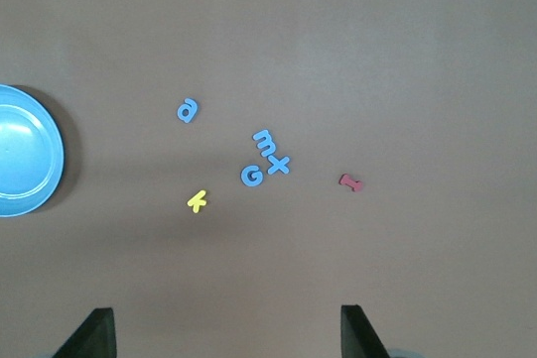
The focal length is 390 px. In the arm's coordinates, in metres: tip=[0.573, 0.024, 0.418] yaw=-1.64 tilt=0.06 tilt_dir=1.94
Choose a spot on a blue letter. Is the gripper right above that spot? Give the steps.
Blue letter: at (250, 175)
Going straight down, the gripper lands at: (259, 172)
Offset right in the image ≈ -0.014 m
Offset up in the image ≈ -0.004 m
Image right, in the arm's axes = (cos(yaw), sin(yaw)) = (cos(-1.64), sin(-1.64)) = (-0.069, -0.998)
Image up, in the arm's axes = (-sin(yaw), cos(yaw)) = (0.998, -0.069)
Move = offset right * image right + offset up * image up = -0.014 * (-0.069, -0.998) + (-0.004) * (0.998, -0.069) = (-0.003, 0.014) m
New position = tip + move = (0.573, 0.024) + (-0.003, 0.014) = (0.570, 0.038) m
Distance to move = sqrt((-0.003)^2 + 0.014^2) = 0.014 m
Lined up (within 0.02 m)? 0.014 < 0.02, so yes
